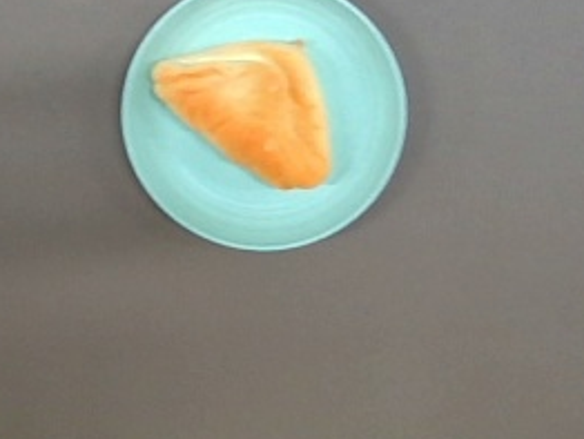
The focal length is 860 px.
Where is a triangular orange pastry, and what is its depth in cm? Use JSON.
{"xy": [248, 94], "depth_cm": 57.9}
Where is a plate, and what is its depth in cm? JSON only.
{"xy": [197, 188], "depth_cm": 63.3}
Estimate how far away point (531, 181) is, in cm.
63.2
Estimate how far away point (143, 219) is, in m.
0.651
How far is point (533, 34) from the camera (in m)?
0.605
